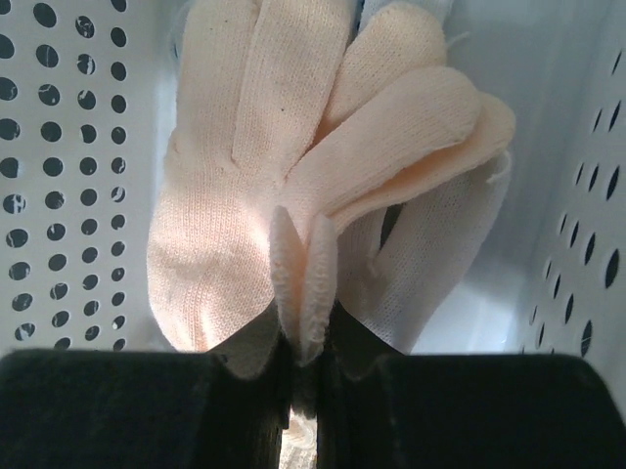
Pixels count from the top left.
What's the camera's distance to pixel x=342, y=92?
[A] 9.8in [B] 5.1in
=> B
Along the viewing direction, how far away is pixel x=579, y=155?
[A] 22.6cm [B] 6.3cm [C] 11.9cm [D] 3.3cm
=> C
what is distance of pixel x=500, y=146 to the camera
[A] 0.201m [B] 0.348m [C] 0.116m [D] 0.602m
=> C
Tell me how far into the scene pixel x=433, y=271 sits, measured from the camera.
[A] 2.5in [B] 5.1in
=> B
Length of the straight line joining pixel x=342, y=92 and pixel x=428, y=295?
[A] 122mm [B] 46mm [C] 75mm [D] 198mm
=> C
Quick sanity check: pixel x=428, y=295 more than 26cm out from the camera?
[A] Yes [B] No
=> B
